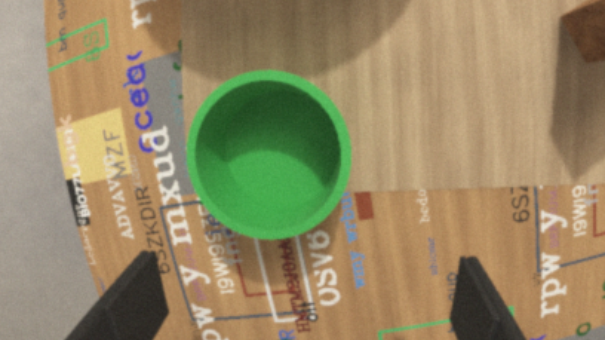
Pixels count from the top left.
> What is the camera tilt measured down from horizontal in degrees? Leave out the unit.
78
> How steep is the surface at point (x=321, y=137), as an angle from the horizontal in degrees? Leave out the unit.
0
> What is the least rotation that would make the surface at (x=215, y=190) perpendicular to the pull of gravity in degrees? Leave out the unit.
87
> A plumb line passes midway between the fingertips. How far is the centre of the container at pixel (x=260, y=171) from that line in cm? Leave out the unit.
4.0
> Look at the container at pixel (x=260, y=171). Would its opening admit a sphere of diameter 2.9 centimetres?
Yes
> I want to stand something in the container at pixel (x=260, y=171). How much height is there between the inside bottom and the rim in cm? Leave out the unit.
2.8
